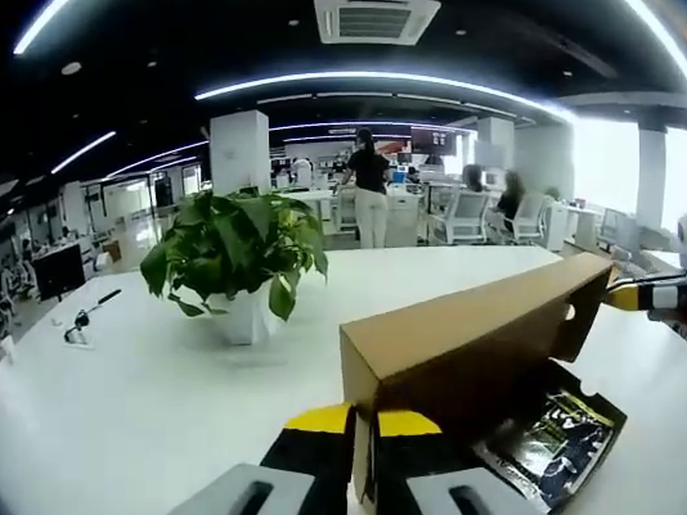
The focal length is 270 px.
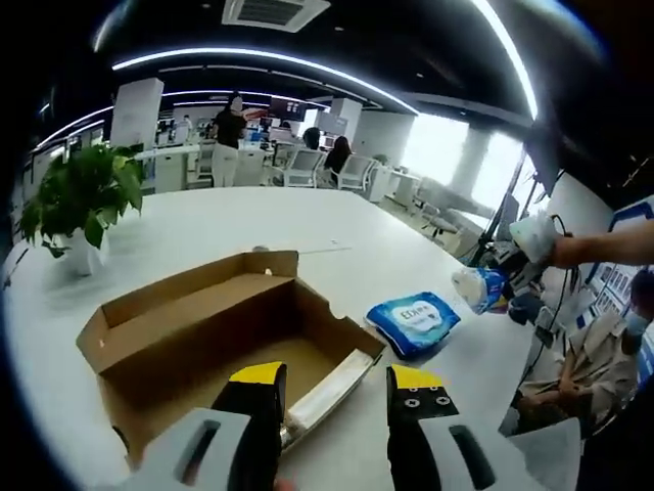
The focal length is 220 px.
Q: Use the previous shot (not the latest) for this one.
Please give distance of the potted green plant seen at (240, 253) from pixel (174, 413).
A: 28.4 centimeters
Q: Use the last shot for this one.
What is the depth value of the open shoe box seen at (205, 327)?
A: 20.1 centimeters
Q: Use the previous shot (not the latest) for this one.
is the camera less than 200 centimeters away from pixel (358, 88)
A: No
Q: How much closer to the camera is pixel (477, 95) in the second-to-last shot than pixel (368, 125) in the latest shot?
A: 109.2 centimeters
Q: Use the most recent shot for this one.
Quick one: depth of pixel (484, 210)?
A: 326.6 centimeters
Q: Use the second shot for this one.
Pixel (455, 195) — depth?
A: 364.7 centimeters
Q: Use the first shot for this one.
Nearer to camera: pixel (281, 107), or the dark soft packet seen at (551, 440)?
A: The dark soft packet seen at (551, 440)
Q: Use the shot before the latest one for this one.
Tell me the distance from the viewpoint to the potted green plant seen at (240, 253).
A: 36.8 centimeters
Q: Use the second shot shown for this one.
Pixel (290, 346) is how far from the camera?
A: 29.6 centimeters
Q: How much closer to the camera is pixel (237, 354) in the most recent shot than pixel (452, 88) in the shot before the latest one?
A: 356.0 centimeters
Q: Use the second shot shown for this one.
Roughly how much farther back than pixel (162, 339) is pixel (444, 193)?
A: 363.3 centimeters
